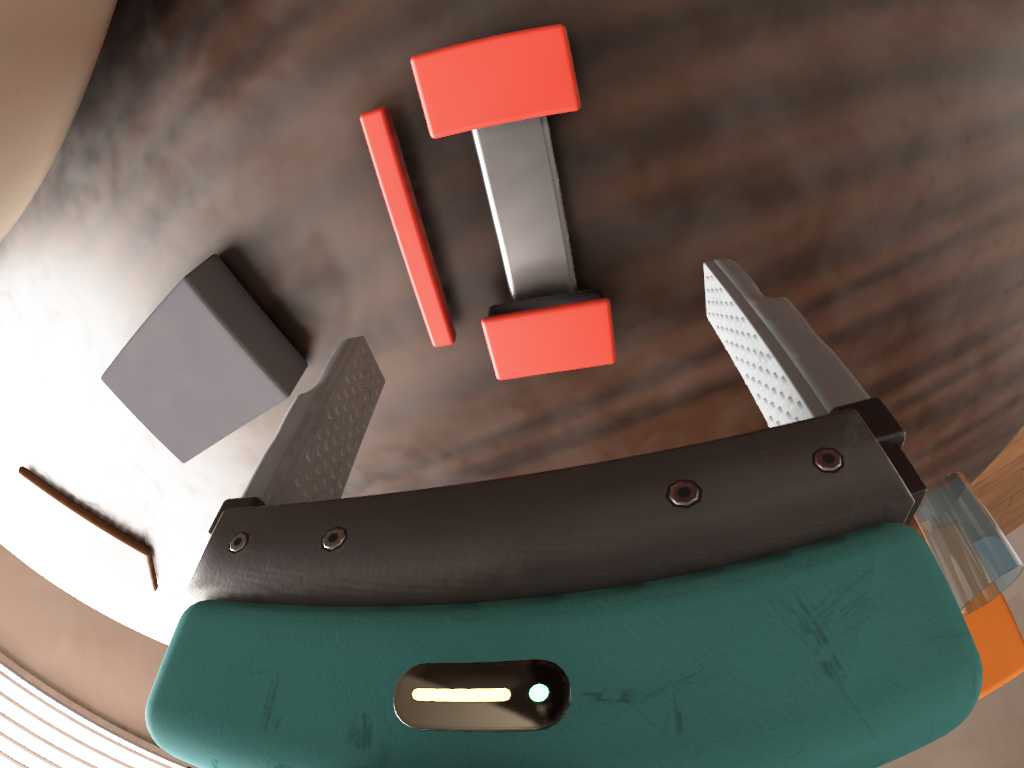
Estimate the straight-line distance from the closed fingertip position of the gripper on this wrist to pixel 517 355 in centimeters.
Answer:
5.7

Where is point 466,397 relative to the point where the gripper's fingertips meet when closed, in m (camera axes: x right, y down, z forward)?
(-0.031, 0.026, 0.105)

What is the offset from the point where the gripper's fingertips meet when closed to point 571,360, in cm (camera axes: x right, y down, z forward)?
(1.9, 0.9, 5.7)

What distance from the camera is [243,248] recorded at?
206 millimetres

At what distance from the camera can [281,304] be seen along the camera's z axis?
0.737 feet

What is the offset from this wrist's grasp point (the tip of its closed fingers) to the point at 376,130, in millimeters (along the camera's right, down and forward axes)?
(-59, -78, 11)

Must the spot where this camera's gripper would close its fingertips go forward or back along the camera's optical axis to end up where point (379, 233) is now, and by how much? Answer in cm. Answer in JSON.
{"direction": "forward", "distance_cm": 5.1}

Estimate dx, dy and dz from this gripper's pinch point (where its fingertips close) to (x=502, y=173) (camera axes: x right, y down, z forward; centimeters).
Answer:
(-1.1, -6.4, 2.7)

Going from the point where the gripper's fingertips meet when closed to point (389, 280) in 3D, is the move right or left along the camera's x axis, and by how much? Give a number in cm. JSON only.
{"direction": "left", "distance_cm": 6.4}

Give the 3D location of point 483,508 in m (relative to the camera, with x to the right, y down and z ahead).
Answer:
(-0.004, 0.017, 0.065)

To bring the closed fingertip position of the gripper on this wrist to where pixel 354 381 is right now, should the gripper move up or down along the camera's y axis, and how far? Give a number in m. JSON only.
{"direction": "down", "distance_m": 0.018}

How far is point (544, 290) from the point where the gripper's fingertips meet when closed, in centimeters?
6.2

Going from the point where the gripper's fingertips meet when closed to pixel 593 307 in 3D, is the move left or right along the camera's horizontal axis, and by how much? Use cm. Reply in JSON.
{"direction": "right", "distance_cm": 2.6}

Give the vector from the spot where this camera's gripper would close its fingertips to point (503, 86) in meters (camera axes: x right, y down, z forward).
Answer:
(-0.010, -0.081, -0.010)

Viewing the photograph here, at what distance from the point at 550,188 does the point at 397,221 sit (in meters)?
0.063

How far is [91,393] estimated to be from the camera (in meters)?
0.268

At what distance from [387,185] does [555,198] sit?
68mm

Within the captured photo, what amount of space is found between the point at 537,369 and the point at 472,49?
0.133 metres

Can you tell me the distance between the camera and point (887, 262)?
19.5cm

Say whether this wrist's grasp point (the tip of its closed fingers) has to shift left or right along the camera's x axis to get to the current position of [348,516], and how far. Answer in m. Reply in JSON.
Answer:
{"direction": "left", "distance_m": 0.032}
